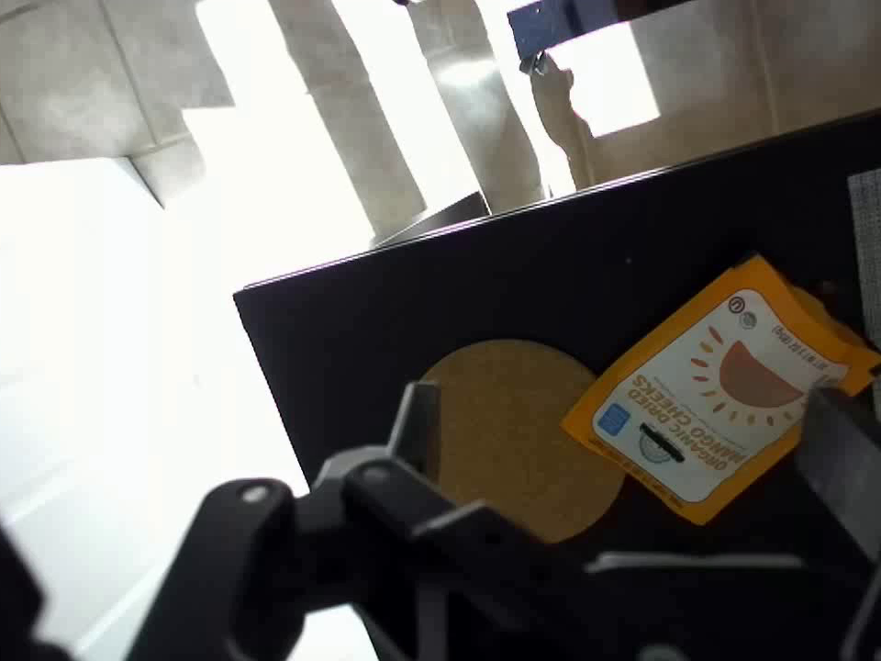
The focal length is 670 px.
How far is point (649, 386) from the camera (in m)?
0.49
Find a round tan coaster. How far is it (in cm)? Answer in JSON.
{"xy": [507, 460], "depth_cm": 53.5}
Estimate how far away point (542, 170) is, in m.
1.22
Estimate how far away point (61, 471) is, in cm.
91.7
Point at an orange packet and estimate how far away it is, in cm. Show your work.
Location: (687, 414)
Opposite edges: (626, 471), (821, 305)
Size in the image = √((821 - 626)² + (471 - 305)²) = 256 px
True size ≈ 18.4 cm
Depth = focal length × true size / size in the image = 670 × 18.4 / 256 = 48.2 cm
